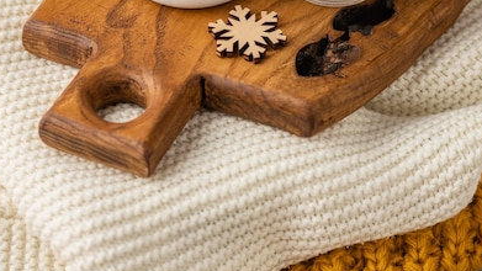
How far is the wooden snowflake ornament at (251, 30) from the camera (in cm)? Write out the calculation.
Edges: (208, 32), (284, 33)
Actual size ≈ 5.1 cm
Size in pixels = √((284 − 208)² + (33 − 32)²) = 76 px
Focal length ≈ 1100 px
Depth = focal length × actual size ÷ size in pixels = 1100 × 5.1 ÷ 76 = 73.8 cm
